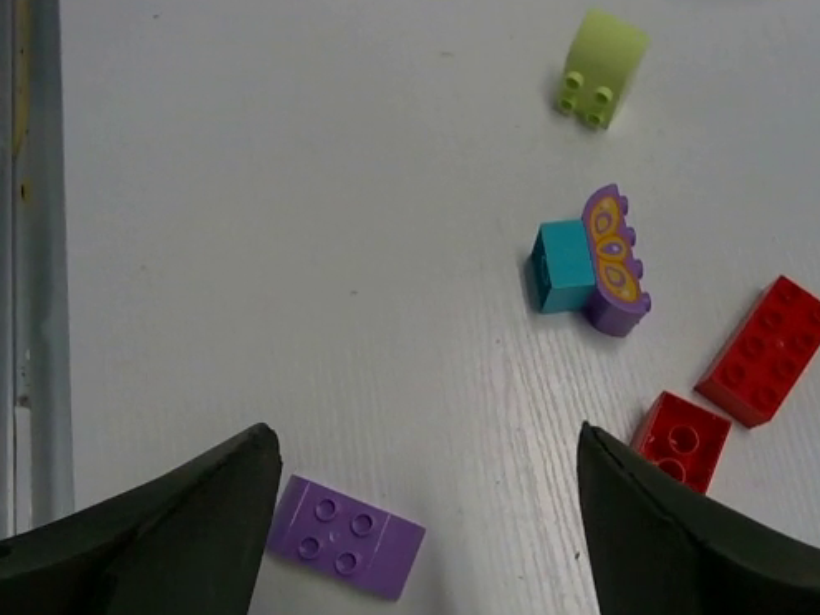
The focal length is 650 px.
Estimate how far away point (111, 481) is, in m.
0.283
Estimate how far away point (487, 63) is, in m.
0.346
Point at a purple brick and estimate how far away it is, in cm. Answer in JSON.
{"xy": [330, 532], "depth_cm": 26.0}
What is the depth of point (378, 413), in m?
0.293
